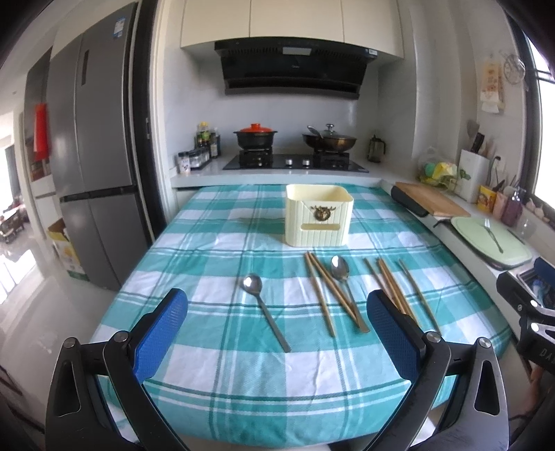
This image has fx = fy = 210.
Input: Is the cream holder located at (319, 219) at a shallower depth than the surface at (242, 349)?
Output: no
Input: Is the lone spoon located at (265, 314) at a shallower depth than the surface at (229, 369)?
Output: no
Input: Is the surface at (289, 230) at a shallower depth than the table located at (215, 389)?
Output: no
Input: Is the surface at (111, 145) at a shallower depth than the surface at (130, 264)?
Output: yes
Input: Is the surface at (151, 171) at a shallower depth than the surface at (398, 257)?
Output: no
